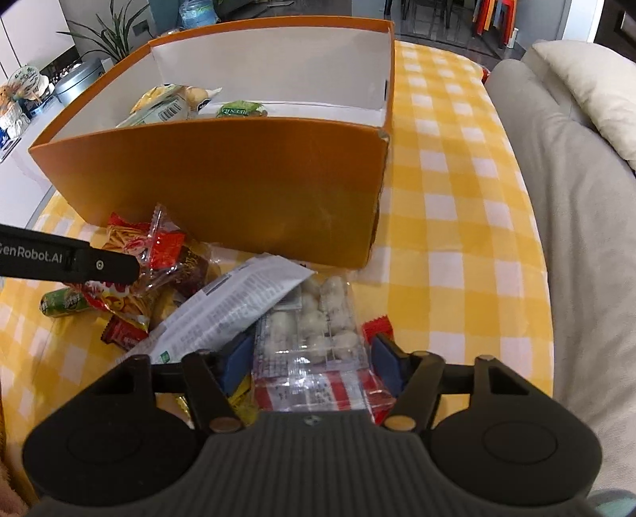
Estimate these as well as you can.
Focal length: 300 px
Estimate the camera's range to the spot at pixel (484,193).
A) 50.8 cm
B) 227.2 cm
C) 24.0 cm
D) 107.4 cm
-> C
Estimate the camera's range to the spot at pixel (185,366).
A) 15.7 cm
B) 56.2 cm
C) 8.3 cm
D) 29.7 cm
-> C
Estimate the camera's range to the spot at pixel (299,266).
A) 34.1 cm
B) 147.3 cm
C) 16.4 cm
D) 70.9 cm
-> C
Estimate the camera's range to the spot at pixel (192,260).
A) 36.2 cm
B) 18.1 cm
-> B
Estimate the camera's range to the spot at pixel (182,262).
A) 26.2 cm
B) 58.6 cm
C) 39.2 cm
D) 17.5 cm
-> D
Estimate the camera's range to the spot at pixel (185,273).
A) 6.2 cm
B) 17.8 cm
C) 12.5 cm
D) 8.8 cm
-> B
